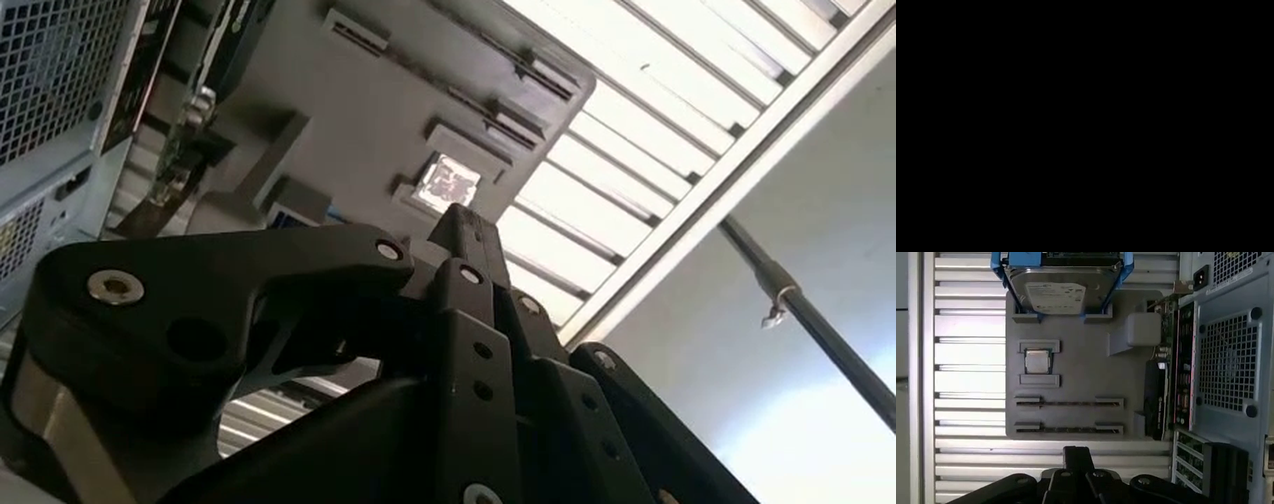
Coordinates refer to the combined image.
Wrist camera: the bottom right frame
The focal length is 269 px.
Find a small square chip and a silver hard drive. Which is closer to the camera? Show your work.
Small square chip: at (1036, 360), depth ~ 36.0 cm
Silver hard drive: at (1057, 293), depth ~ 27.8 cm
Depths: 27.8 < 36.0
Closer: silver hard drive
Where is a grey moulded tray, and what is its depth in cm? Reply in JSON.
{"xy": [1091, 352], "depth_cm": 36.8}
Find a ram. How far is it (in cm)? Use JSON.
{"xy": [1069, 401], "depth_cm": 36.9}
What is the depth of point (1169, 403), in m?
0.297
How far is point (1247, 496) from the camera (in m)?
0.224
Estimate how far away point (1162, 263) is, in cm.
37.1
